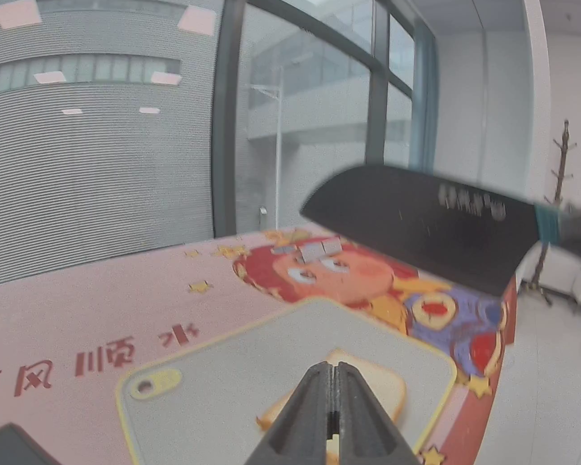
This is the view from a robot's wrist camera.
What's the camera depth reading for point (159, 261)? Tell me briefly. Close to 42.4 centimetres.
What is the depth value of point (383, 391)? Tell me briefly. Looks like 14.4 centimetres.
Tell me the distance from the viewpoint to point (261, 290). Tell me briefly. It's about 33.2 centimetres away.
Say whether point (198, 74) is located less than 240 centimetres from the camera that shot this. Answer yes or no. Yes.
Does point (208, 160) lie farther from the camera than point (125, 337)? Answer yes or no. Yes.
Is point (346, 262) at less than 60 centimetres from the camera? Answer yes or no. Yes.
